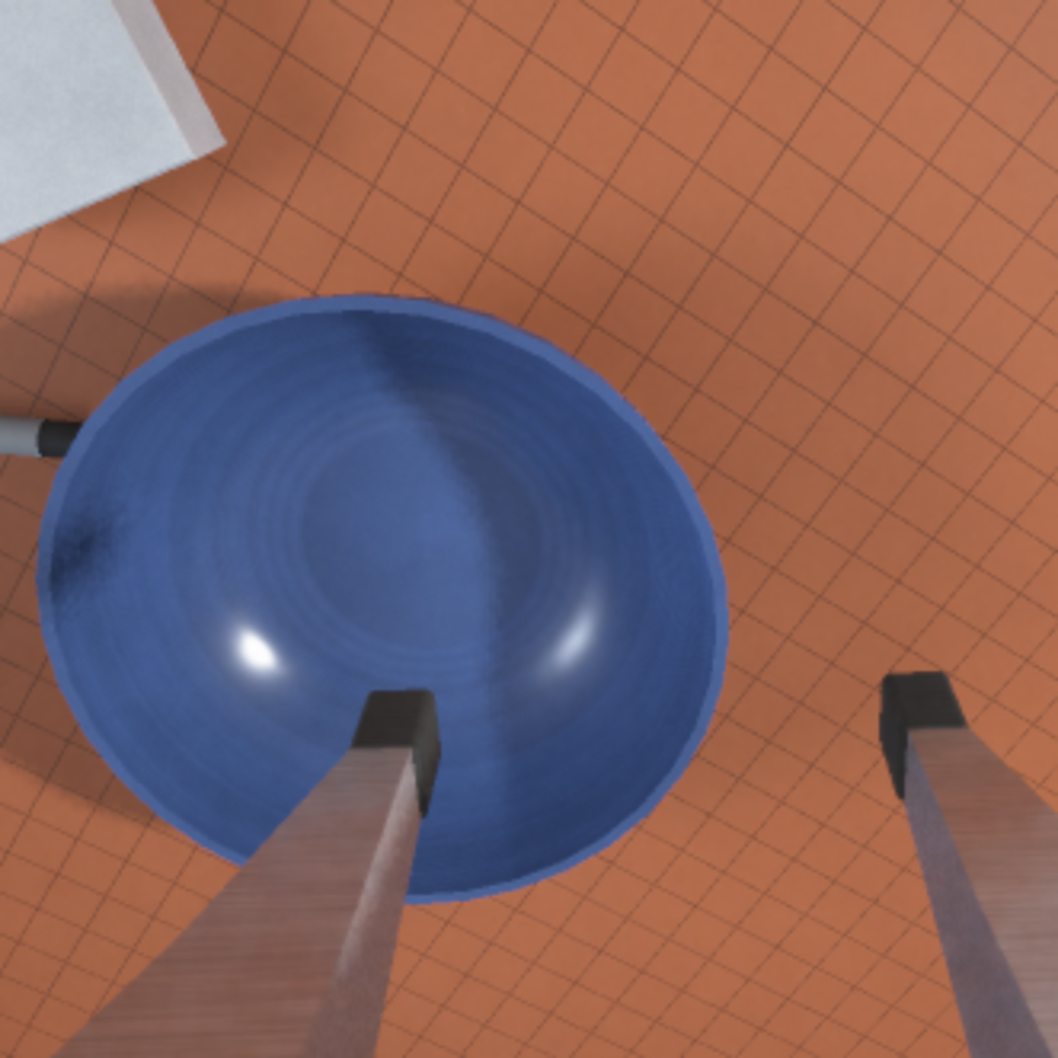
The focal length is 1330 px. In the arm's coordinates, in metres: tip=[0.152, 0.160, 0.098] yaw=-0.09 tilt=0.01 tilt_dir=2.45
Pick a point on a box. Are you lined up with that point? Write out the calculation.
Box: at (33, 100)
Spot straight below the gripper: (652, 352)
Error right in the image ~ -0.128 m
Error up in the image ~ 0.066 m
Image right, in the arm's axes = (cos(yaw), sin(yaw)) = (cos(-0.09), sin(-0.09)) = (0.996, -0.090)
Image up, in the arm's axes = (-sin(yaw), cos(yaw)) = (0.090, 0.996)
Move = error right * image right + error up * image up = -0.128 * (0.996, -0.090) + 0.066 * (0.090, 0.996) = (-0.122, 0.077) m
Goal = tip + move = (0.152, 0.160) + (-0.122, 0.077) = (0.030, 0.237) m
Length of the move = sqrt((-0.122)**2 + 0.077**2) = 0.144 m
Lined up (within 0.02 m)? 0.144 >= 0.02, so no
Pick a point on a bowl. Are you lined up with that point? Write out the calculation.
Bowl: at (385, 564)
Spot straight below the gripper: (652, 352)
Error right in the image ~ -0.072 m
Error up in the image ~ -0.054 m
Image right, in the arm's axes = (cos(yaw), sin(yaw)) = (cos(-0.09), sin(-0.09)) = (0.996, -0.090)
Image up, in the arm's axes = (-sin(yaw), cos(yaw)) = (0.090, 0.996)
Move = error right * image right + error up * image up = -0.072 * (0.996, -0.090) + (-0.054) * (0.090, 0.996) = (-0.077, -0.047) m
Goal = tip + move = (0.152, 0.160) + (-0.077, -0.047) = (0.075, 0.113) m
Length of the move = sqrt((-0.077)**2 + (-0.047)**2) = 0.090 m
Lined up (within 0.02 m)? 0.090 >= 0.02, so no
